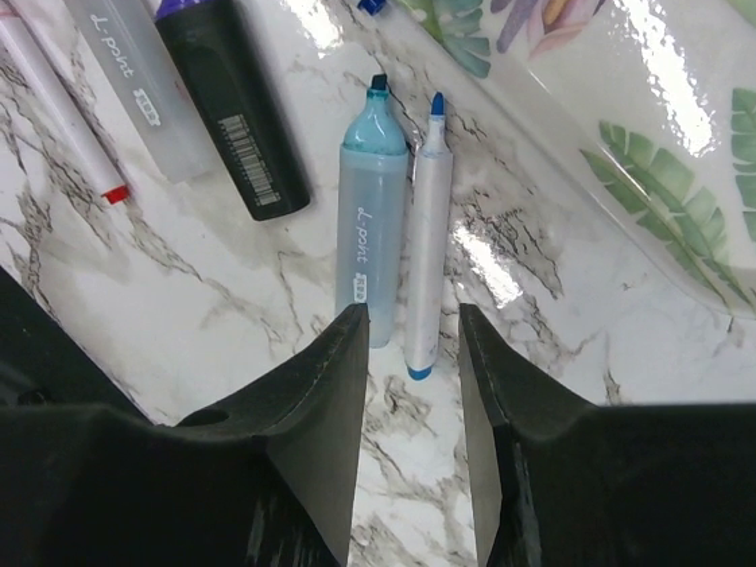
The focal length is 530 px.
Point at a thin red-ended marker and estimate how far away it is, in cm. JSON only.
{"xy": [59, 96], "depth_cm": 19.3}
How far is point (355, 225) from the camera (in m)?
0.19
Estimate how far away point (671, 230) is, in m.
0.18
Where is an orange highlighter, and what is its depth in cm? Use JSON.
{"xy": [115, 28], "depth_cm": 17.1}
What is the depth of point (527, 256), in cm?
19.7
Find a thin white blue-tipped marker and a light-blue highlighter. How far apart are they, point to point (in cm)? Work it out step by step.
Thin white blue-tipped marker: at (425, 239), depth: about 19.6 cm
Light-blue highlighter: at (368, 210), depth: about 18.3 cm
Gap across the image: about 2.2 cm
Depth gap = 19.6 - 18.3 = 1.3 cm
Distance = sqrt(gap across the image^2 + depth gap^2) = sqrt(2.2^2 + 1.3^2) = 2.6 cm
